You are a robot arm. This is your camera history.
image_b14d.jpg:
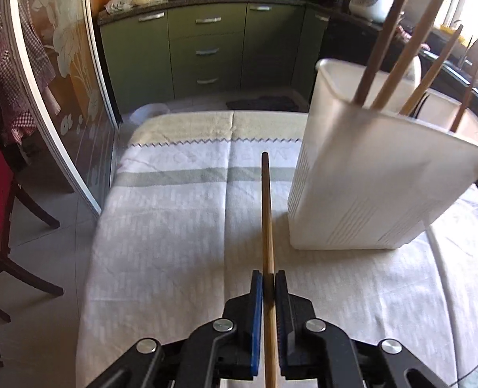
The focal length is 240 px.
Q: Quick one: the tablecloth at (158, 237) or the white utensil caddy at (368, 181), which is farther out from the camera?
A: tablecloth
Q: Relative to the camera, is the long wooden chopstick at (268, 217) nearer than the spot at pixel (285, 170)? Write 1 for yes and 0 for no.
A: 1
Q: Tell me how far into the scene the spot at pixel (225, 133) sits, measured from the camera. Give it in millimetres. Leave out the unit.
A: 331
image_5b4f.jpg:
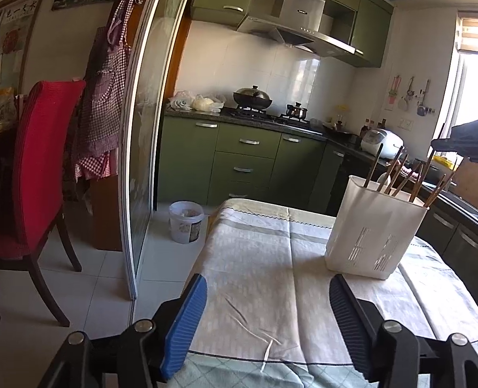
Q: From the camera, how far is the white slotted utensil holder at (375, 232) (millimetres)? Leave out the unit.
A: 340
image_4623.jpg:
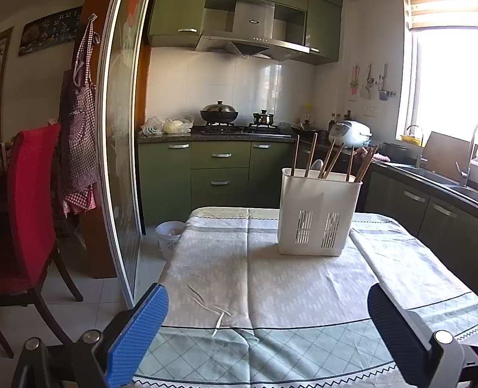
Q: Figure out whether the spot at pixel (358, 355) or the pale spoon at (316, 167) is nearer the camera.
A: spot at pixel (358, 355)
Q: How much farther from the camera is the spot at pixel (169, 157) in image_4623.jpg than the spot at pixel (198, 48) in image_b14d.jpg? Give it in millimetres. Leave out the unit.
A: 439
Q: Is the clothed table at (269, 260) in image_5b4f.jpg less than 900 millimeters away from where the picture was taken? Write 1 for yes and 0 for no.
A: 1
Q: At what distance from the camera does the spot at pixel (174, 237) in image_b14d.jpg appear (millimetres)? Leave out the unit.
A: 231
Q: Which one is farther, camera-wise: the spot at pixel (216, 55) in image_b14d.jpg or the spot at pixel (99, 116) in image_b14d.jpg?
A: spot at pixel (216, 55) in image_b14d.jpg
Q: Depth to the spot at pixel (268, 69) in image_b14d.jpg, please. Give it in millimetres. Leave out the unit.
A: 1591
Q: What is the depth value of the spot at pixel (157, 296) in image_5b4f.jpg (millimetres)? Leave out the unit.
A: 1104
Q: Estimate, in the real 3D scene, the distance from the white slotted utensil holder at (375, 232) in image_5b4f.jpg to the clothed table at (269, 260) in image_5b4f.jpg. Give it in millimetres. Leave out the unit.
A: 183
